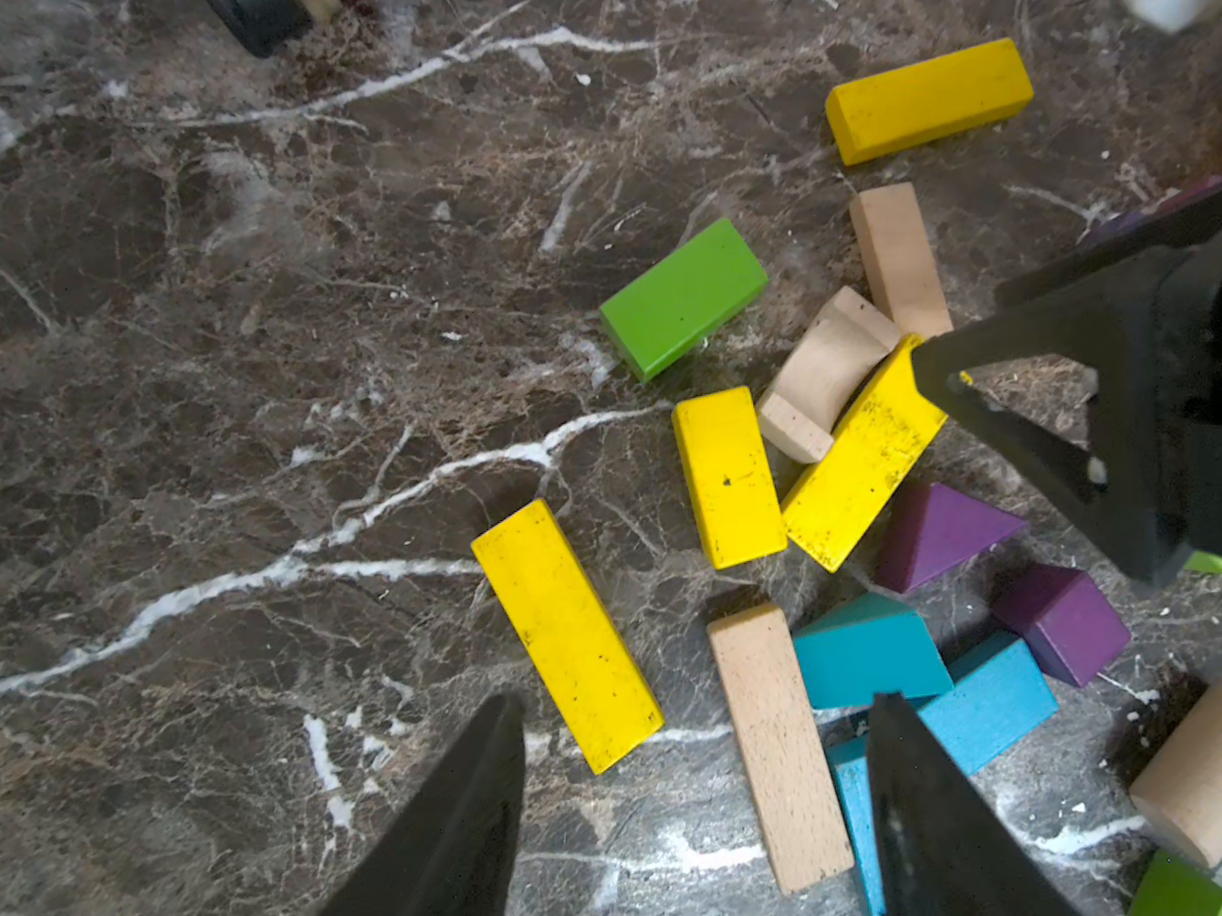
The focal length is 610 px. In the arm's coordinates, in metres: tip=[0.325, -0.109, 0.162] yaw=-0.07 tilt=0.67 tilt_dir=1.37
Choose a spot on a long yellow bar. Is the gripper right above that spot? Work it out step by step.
Long yellow bar: pixel (567, 636)
Spot straight below the gripper: (656, 598)
Gap right in the image ~ -0.033 m
Gap up in the image ~ -0.010 m
Image right, in the arm's axes = (cos(yaw), sin(yaw)) = (cos(-0.07), sin(-0.07)) = (0.998, -0.070)
Image up, in the arm's axes = (-sin(yaw), cos(yaw)) = (0.070, 0.998)
Move = gap right * image right + gap up * image up = -0.033 * (0.998, -0.070) + (-0.010) * (0.070, 0.998) = (-0.034, -0.008) m
Target = tip + move = (0.325, -0.109) + (-0.034, -0.008) = (0.291, -0.117) m
Distance to move = sqrt((-0.034)**2 + (-0.008)**2) = 0.035 m
Lined up (within 0.02 m)? 0.035 >= 0.02, so no
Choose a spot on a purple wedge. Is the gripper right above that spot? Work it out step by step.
Purple wedge: pixel (939, 533)
Spot straight below the gripper: (656, 598)
Gap right in the image ~ 0.104 m
Gap up in the image ~ 0.023 m
Image right, in the arm's axes = (cos(yaw), sin(yaw)) = (cos(-0.07), sin(-0.07)) = (0.998, -0.070)
Image up, in the arm's axes = (-sin(yaw), cos(yaw)) = (0.070, 0.998)
Move = gap right * image right + gap up * image up = 0.104 * (0.998, -0.070) + 0.023 * (0.070, 0.998) = (0.105, 0.016) m
Target = tip + move = (0.325, -0.109) + (0.105, 0.016) = (0.430, -0.093) m
Distance to move = sqrt(0.105**2 + 0.016**2) = 0.106 m
Lined up (within 0.02 m)? 0.106 >= 0.02, so no
